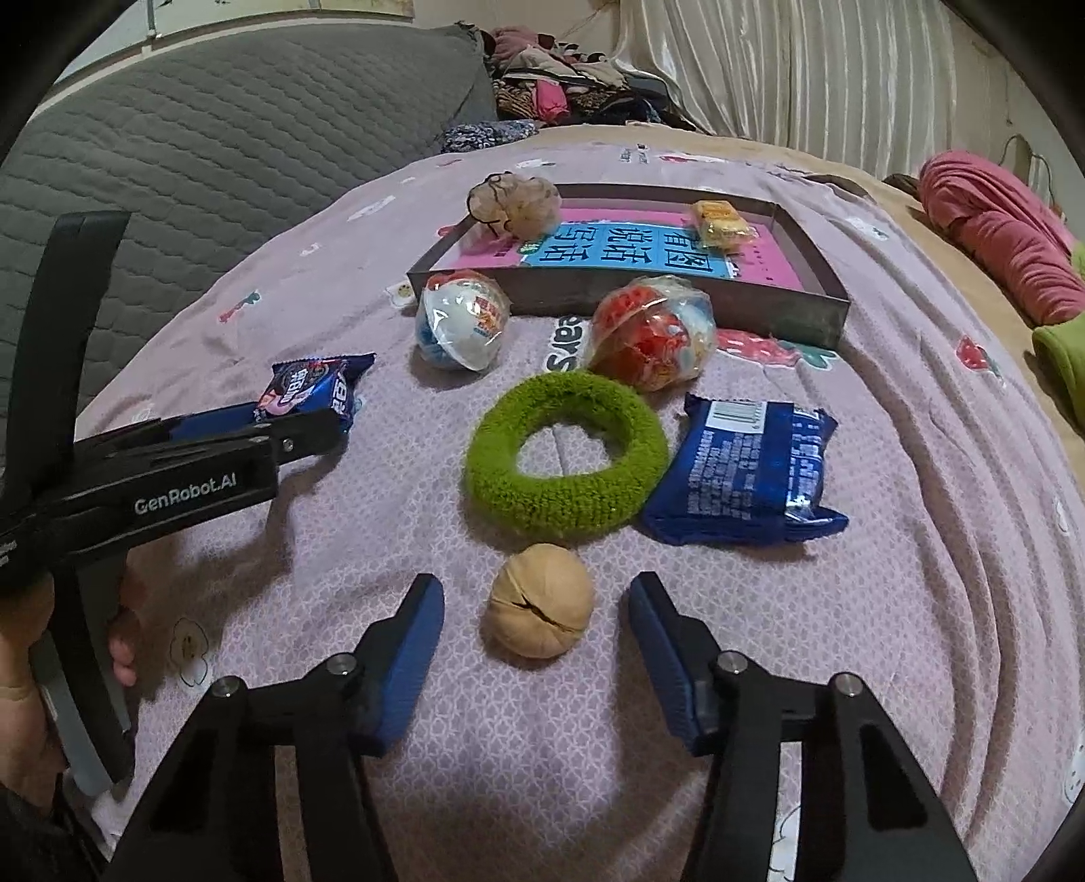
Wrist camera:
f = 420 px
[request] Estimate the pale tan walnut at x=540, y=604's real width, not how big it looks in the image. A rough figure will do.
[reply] Roughly 1 inch.
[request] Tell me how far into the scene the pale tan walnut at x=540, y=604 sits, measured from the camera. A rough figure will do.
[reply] 4 inches from the camera.
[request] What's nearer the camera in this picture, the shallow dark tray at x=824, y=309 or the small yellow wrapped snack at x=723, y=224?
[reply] I'd say the shallow dark tray.
